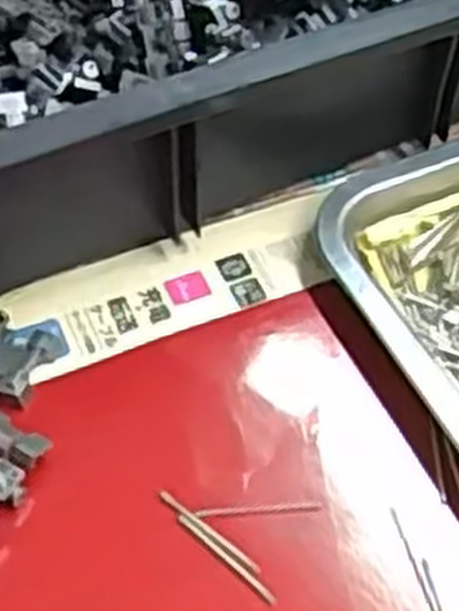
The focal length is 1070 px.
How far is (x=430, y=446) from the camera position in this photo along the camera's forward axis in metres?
0.396

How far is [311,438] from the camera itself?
402mm

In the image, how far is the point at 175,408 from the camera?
1.328 ft

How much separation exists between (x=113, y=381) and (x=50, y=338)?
0.104 feet

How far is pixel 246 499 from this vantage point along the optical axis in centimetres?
38.4

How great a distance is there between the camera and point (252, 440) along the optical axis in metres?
0.399

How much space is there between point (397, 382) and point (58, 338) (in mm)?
133

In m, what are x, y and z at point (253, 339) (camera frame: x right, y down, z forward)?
(0.010, 0.013, 0.426)

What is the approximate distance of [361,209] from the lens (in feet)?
1.485

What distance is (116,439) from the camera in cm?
39.6

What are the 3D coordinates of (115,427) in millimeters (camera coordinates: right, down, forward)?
(-41, 44, 400)

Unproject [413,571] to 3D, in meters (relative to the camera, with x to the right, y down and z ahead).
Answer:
(0.064, 0.092, 0.368)

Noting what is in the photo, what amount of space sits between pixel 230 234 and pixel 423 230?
8.4 centimetres

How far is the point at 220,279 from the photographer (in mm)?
449

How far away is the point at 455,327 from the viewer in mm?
421

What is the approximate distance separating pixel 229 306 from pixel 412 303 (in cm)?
7.5
